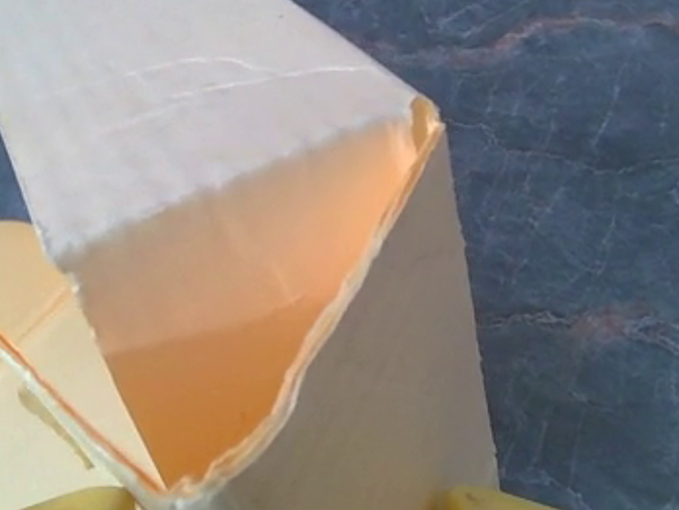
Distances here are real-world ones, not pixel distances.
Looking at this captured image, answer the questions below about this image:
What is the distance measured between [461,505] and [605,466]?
0.137 meters

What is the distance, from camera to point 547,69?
0.871ft

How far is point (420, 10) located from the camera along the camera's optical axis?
30.7 centimetres

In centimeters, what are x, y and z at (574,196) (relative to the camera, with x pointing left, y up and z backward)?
(-7.3, 1.8, -24.2)

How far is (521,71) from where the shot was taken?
10.64 inches

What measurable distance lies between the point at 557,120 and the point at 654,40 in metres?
0.039

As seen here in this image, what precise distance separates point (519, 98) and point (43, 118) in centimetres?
21.8

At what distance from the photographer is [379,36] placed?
12.32 inches

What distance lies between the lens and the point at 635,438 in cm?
20.7

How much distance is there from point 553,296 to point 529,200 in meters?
0.034

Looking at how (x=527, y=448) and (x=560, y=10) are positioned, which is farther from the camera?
(x=560, y=10)

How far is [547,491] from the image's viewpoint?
21.3cm

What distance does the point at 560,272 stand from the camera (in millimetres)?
235

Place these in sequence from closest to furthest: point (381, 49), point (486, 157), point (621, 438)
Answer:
point (621, 438)
point (486, 157)
point (381, 49)

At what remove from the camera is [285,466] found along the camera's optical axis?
0.226ft

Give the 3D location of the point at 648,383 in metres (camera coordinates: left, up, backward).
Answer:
(-0.082, -0.034, -0.210)

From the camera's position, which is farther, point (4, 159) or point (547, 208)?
point (4, 159)

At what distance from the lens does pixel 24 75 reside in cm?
8.0

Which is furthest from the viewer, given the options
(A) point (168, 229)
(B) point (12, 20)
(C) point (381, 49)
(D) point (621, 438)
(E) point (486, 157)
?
(C) point (381, 49)

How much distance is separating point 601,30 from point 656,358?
0.375 feet

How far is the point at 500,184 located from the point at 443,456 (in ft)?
0.575

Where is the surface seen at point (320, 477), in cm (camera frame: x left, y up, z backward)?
(0.2, -2.1, -7.3)
